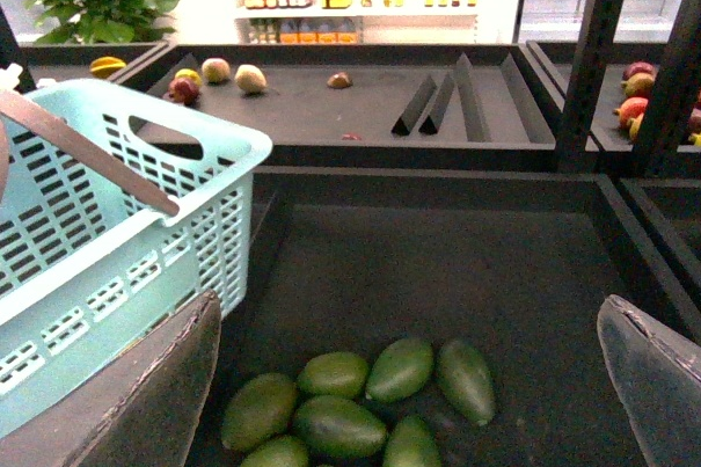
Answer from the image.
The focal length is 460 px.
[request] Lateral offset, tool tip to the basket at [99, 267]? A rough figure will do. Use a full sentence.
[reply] The left-right offset of the basket at [99, 267] with respect to the end effector is 7 in to the left.
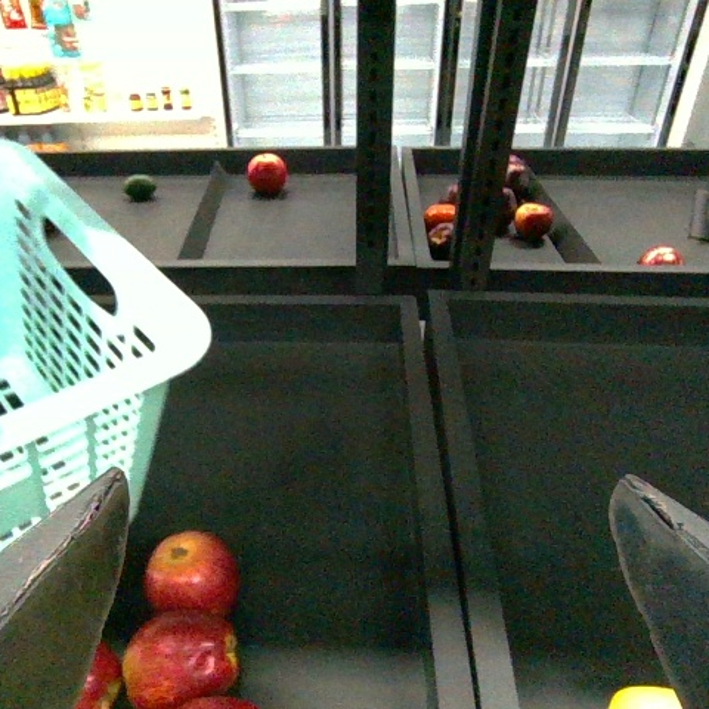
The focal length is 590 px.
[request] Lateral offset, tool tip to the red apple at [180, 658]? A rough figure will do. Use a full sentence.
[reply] The left-right offset of the red apple at [180, 658] with respect to the end effector is 4 in to the left.
